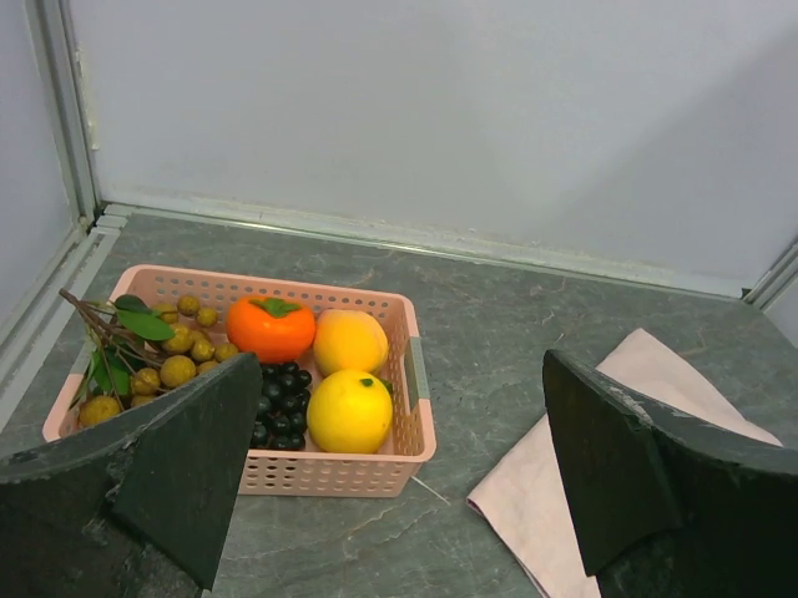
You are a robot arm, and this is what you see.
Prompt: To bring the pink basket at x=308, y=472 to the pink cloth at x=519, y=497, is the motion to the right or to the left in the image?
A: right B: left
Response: A

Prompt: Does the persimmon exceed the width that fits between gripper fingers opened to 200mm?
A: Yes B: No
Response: B

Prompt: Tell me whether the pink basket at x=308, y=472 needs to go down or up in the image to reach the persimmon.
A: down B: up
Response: B

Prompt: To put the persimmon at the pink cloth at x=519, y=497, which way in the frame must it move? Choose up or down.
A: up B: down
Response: B

